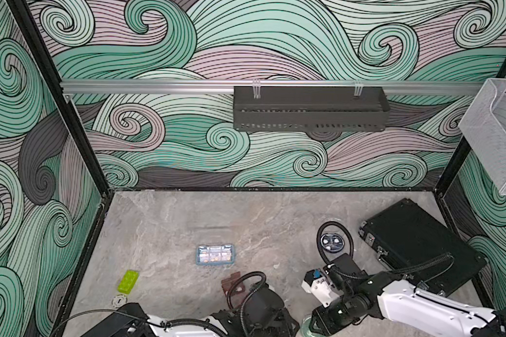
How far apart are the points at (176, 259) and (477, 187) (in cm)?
94.0
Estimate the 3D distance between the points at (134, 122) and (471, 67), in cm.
96.7
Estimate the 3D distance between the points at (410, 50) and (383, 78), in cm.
9.1
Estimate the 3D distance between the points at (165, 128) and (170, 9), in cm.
34.9
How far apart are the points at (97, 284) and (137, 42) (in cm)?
65.5
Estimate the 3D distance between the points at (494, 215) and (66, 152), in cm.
125.9
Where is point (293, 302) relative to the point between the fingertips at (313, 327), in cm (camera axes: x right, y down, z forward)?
-4.0, -3.5, 10.6
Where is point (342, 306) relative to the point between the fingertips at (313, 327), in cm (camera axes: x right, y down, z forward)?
4.5, -8.0, -11.3
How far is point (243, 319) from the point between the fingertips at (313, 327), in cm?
25.0
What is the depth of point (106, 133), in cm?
110.8
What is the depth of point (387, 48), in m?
0.91
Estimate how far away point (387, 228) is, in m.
1.07
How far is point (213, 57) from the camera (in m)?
0.93
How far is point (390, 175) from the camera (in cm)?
125.0
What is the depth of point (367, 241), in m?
1.07
